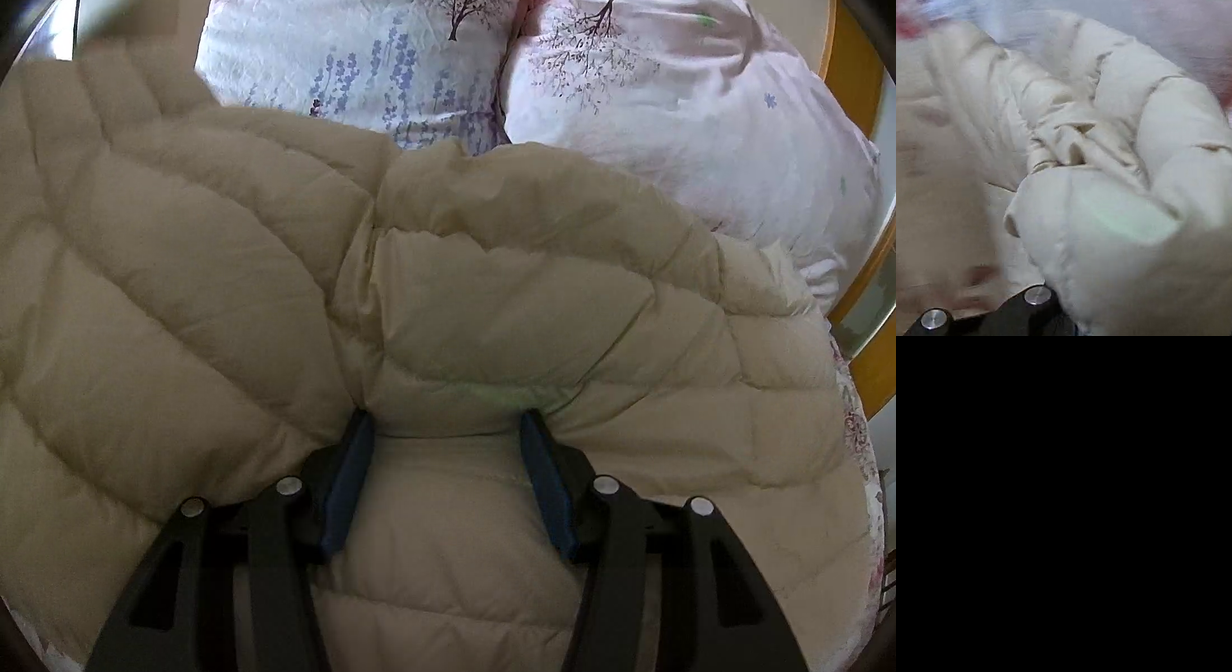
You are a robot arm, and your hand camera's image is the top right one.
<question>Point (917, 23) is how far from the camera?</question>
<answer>37.0 cm or so.</answer>
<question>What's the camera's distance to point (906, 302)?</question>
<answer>Its depth is about 17.9 cm.</answer>
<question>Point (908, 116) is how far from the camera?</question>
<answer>Depth: 27.2 cm.</answer>
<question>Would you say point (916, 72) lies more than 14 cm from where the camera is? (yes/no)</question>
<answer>Yes.</answer>
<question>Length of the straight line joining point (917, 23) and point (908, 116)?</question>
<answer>Around 16.5 cm, point to point.</answer>
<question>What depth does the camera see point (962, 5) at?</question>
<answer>Roughly 38.4 cm.</answer>
